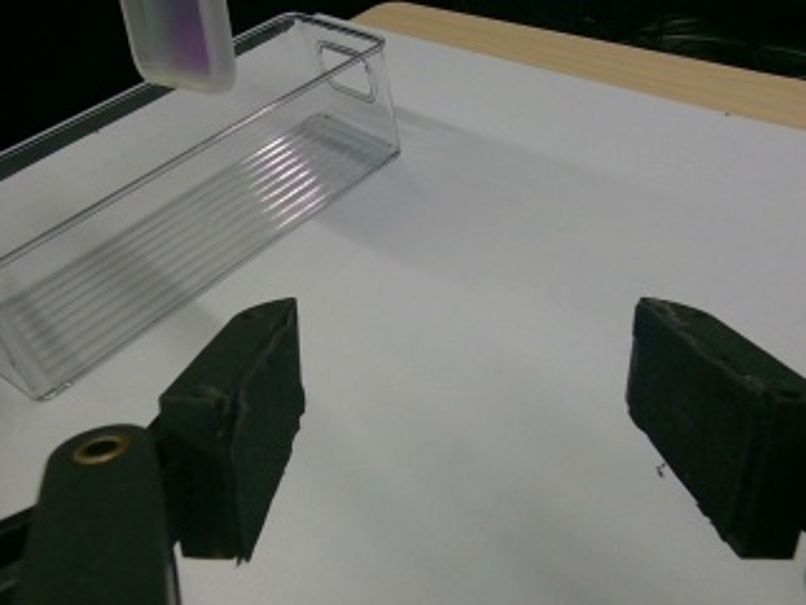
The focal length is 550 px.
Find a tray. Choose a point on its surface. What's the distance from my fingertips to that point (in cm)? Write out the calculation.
Where the fingertips would meet: at (463, 333), depth ~ 11.2 cm
Tray: at (81, 288), depth ~ 31.3 cm
Ahead = object depth - fingertip depth = 31.3 - 11.2 = 20.1 cm
Right of the fingertips ~ -20.3 cm
Down from the fingertips ~ -1.4 cm
Distance = sqrt(ahead**2 + right**2 + down**2) = sqrt(20.1**2 + (-20.3)**2 + (-1.4)**2) = 28.6 cm
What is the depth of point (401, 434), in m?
0.224
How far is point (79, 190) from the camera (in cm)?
38.8
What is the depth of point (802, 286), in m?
0.243
